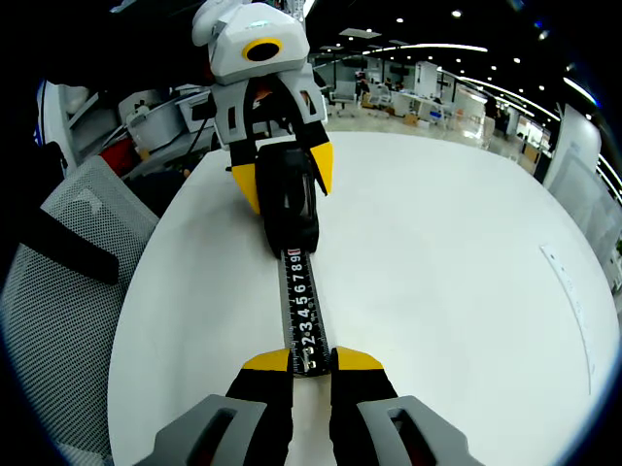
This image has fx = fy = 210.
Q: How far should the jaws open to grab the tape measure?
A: Edge to edge, the tape measure spans 2.5 centimeters.
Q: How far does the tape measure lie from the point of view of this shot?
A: The distance between the lens and the tape measure is 12.7 centimeters.
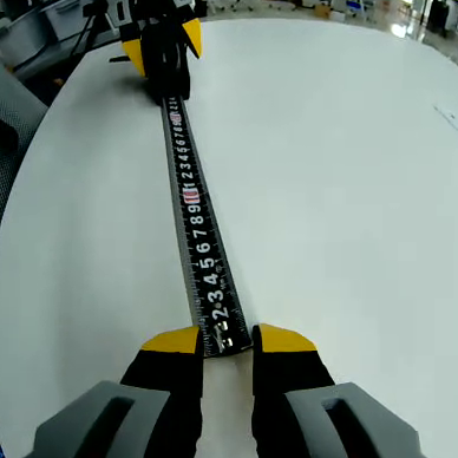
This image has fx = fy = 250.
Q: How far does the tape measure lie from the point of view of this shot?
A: The distance between the lens and the tape measure is 12.6 centimeters.
